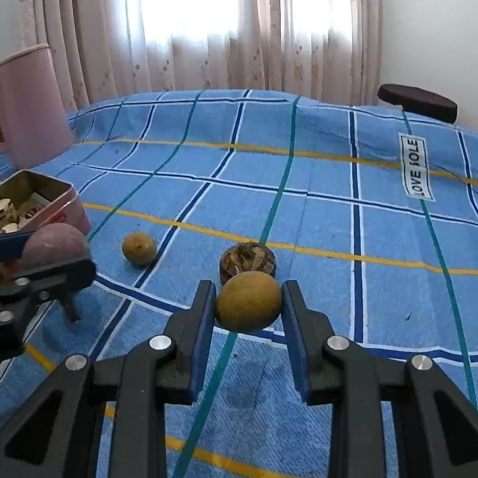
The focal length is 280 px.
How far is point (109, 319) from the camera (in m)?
0.167
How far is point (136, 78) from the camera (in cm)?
99.6
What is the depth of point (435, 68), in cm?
167.1
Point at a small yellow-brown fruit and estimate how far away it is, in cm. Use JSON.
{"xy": [248, 306], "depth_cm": 10.5}
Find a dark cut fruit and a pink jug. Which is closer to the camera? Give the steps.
Dark cut fruit: at (247, 262), depth ≈ 18.1 cm
Pink jug: at (17, 106), depth ≈ 34.2 cm
Compare the depths: 18.1 < 34.2
Closer to the camera: dark cut fruit
